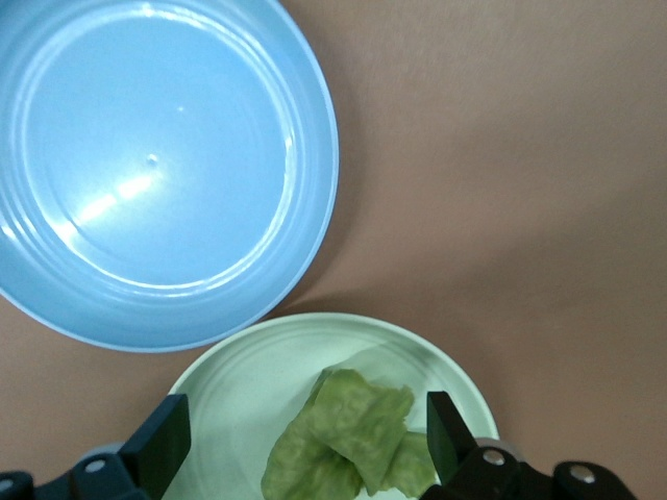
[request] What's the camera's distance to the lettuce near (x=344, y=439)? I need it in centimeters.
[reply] 20.2 centimeters
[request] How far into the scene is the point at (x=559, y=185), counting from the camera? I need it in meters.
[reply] 0.212 meters
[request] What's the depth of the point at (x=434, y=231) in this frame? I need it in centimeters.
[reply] 21.7 centimeters
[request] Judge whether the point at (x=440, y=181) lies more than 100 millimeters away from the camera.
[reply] yep
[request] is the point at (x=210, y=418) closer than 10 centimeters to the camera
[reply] nope
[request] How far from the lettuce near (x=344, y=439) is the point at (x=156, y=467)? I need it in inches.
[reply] 4.1 inches
